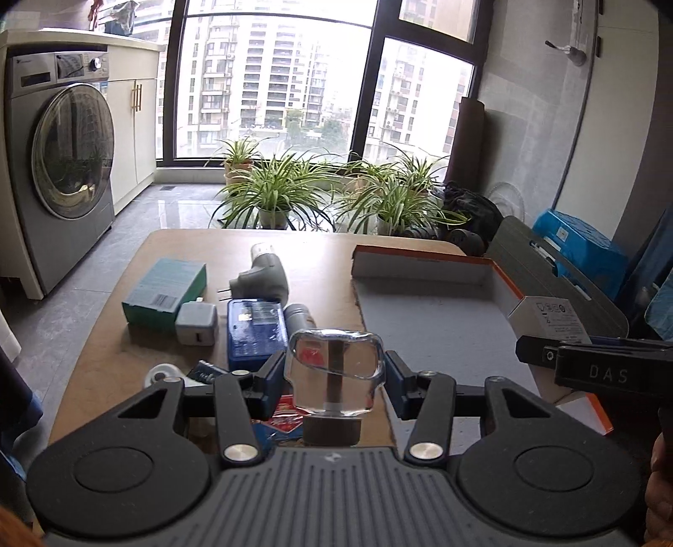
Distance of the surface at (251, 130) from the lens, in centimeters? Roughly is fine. Estimated at 166 centimeters.
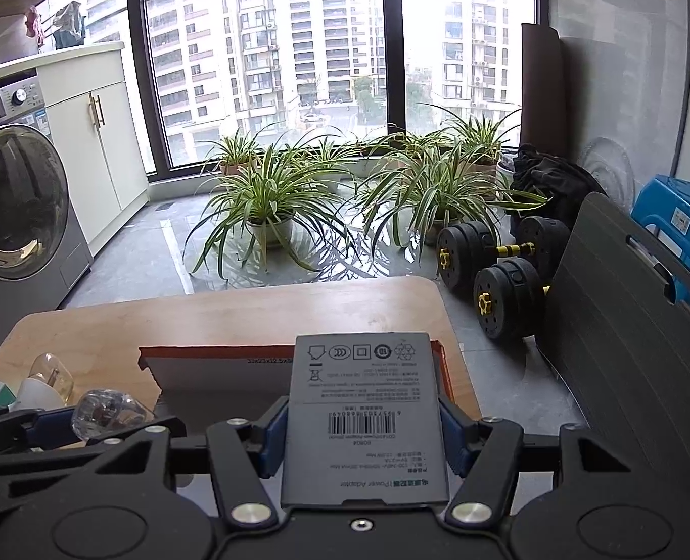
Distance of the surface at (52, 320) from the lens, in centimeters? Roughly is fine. Estimated at 38 centimeters.
